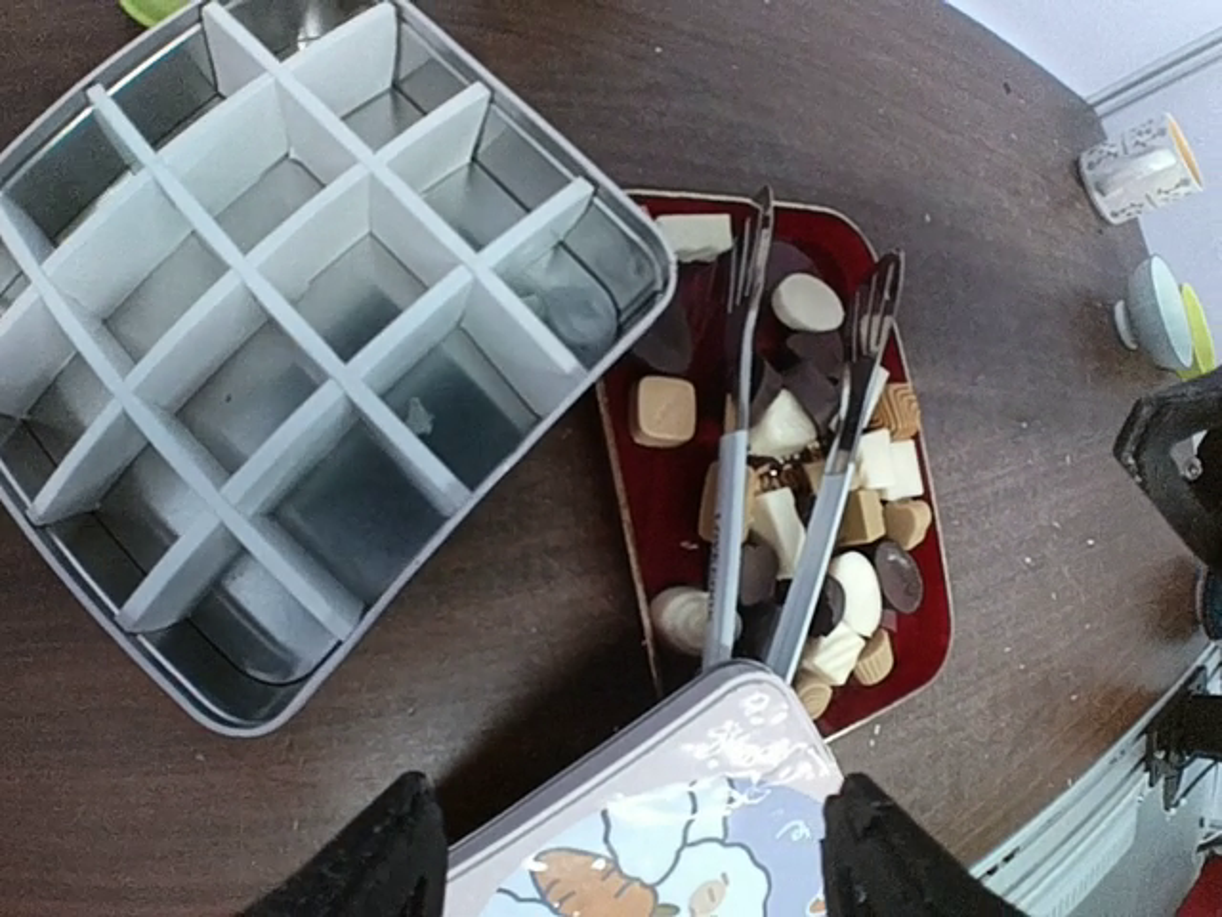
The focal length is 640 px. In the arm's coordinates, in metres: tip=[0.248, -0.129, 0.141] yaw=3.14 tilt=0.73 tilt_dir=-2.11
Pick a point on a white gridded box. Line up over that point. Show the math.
White gridded box: at (316, 276)
Going straight down, the gripper lands at: (474, 691)
Gap right in the picture ~ -0.066 m
Gap up in the picture ~ 0.136 m
Picture right, in the arm's axes = (cos(yaw), sin(yaw)) = (cos(3.14), sin(3.14)) = (-1.000, 0.002)
Picture up, in the arm's axes = (-sin(yaw), cos(yaw)) = (-0.002, -1.000)
Move = gap right * picture right + gap up * picture up = -0.066 * (-1.000, 0.002) + 0.136 * (-0.002, -1.000) = (0.066, -0.136) m
New position = tip + move = (0.248, -0.129) + (0.066, -0.136) = (0.314, -0.265) m
Distance to move = sqrt(0.066**2 + (-0.136)**2) = 0.151 m
Lined up before the move (within 0.02 m)? 0.151 >= 0.02, so no
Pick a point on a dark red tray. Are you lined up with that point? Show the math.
Dark red tray: at (659, 482)
Going straight down, the gripper lands at: (474, 691)
Gap right in the picture ~ 0.071 m
Gap up in the picture ~ 0.080 m
Picture right, in the arm's axes = (cos(yaw), sin(yaw)) = (cos(3.14), sin(3.14)) = (-1.000, 0.002)
Picture up, in the arm's axes = (-sin(yaw), cos(yaw)) = (-0.002, -1.000)
Move = gap right * picture right + gap up * picture up = 0.071 * (-1.000, 0.002) + 0.080 * (-0.002, -1.000) = (-0.071, -0.080) m
New position = tip + move = (0.248, -0.129) + (-0.071, -0.080) = (0.177, -0.209) m
Distance to move = sqrt((-0.071)**2 + (-0.080)**2) = 0.107 m
Lined up (within 0.02 m)? 0.107 >= 0.02, so no
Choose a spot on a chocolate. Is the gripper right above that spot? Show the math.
Chocolate: at (898, 572)
Going straight down, the gripper lands at: (474, 691)
Gap right in the picture ~ 0.189 m
Gap up in the picture ~ 0.043 m
Picture right, in the arm's axes = (cos(yaw), sin(yaw)) = (cos(3.14), sin(3.14)) = (-1.000, 0.002)
Picture up, in the arm's axes = (-sin(yaw), cos(yaw)) = (-0.002, -1.000)
Move = gap right * picture right + gap up * picture up = 0.189 * (-1.000, 0.002) + 0.043 * (-0.002, -1.000) = (-0.189, -0.043) m
New position = tip + move = (0.248, -0.129) + (-0.189, -0.043) = (0.059, -0.172) m
Distance to move = sqrt((-0.189)**2 + (-0.043)**2) = 0.194 m
Lined up (within 0.02 m)? 0.194 >= 0.02, so no
